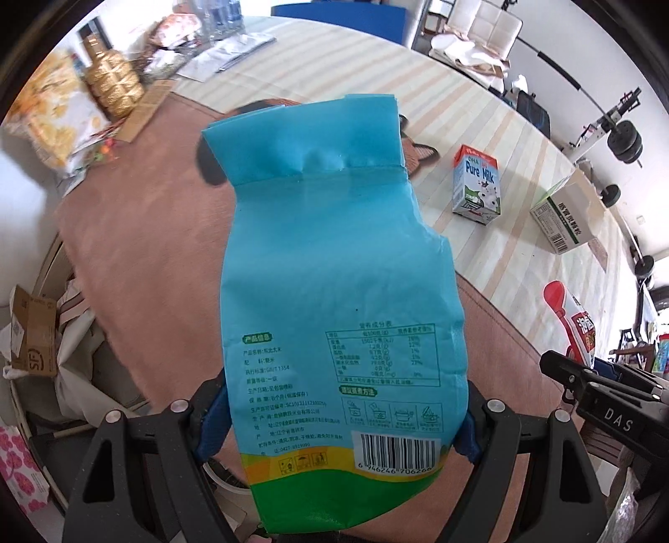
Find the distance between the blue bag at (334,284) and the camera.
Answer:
3 inches
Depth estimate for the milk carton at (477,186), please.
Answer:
10 inches
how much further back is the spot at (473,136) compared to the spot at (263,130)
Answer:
9 inches
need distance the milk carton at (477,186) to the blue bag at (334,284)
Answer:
10 inches
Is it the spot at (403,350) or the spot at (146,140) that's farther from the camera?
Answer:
The spot at (146,140)
